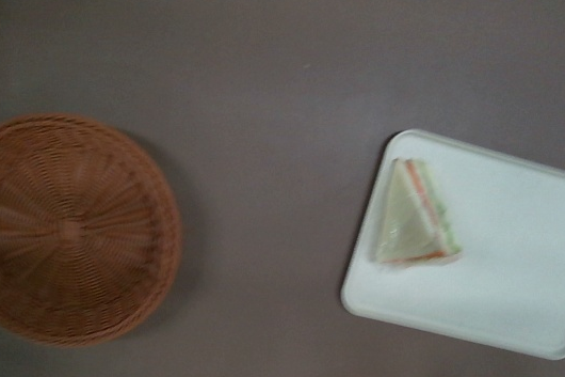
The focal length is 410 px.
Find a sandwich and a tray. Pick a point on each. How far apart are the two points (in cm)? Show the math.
Sandwich: pixel (413, 217), depth ≈ 57.1 cm
Tray: pixel (517, 278), depth ≈ 59.7 cm
Gap in the image plane ≈ 18.5 cm
Depth gap = 59.7 - 57.1 = 2.6 cm
Distance = √(gap in the image plane² + depth gap²) = √(18.5² + 2.6²) = 18.7 cm
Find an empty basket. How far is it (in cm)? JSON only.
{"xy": [60, 230], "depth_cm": 54.7}
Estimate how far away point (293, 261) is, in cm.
58.0
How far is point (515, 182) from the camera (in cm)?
57.6
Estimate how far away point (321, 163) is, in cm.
56.2
